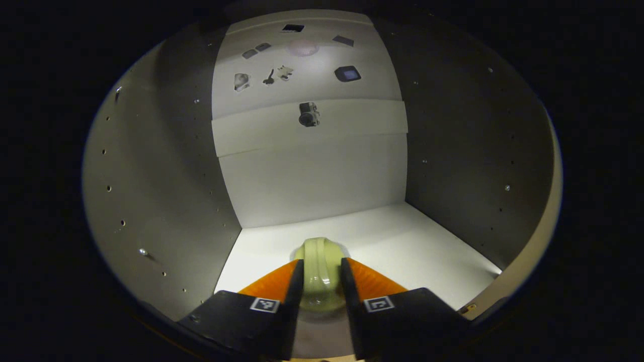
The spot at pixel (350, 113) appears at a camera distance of 0.26 meters.
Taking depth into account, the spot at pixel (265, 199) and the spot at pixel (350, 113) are 0.23 meters apart.
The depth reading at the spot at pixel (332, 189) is 0.30 meters.
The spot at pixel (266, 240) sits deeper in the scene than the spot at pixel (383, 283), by 0.18 meters.
